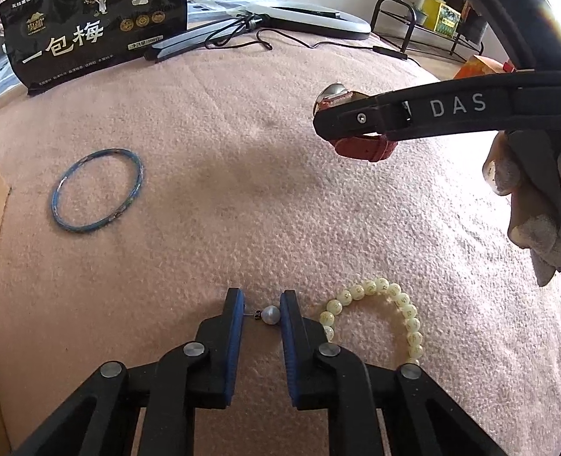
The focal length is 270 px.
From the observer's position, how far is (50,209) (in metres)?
0.130

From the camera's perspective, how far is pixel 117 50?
234 mm

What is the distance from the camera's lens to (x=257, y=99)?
217 mm

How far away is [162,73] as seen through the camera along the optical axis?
0.773 ft

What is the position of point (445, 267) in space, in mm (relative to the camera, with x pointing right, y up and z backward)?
(107, -25, -150)

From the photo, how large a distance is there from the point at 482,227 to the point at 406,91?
0.536 ft

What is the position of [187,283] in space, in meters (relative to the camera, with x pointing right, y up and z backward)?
(-0.045, -0.027, -0.123)

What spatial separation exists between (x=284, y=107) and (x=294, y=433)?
0.227m

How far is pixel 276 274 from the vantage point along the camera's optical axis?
13.3cm

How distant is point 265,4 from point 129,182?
1.764 feet

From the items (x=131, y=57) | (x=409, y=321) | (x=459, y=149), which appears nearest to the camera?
(x=409, y=321)

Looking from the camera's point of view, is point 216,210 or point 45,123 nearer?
point 216,210

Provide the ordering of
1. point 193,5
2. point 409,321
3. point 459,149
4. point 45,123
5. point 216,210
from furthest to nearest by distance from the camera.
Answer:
point 193,5
point 459,149
point 45,123
point 216,210
point 409,321

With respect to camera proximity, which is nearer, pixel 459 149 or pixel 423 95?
pixel 423 95

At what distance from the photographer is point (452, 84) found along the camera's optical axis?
2.68 inches

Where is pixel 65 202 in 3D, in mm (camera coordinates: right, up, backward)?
(-140, 17, -135)

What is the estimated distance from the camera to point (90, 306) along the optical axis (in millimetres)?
106

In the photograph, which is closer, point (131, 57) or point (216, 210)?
point (216, 210)

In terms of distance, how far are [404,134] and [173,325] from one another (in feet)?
0.408

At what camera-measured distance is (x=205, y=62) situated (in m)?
0.256

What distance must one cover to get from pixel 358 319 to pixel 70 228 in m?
0.168

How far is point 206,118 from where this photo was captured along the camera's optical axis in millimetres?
194

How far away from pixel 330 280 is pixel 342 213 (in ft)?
0.146
